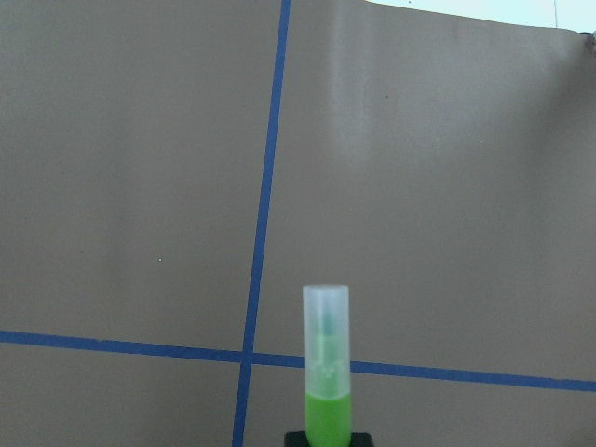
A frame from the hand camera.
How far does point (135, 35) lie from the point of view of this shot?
~460 millimeters.
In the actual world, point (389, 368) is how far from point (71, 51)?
~455 millimeters.
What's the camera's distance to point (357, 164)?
~454 millimeters.
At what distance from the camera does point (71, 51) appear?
~449 millimeters.
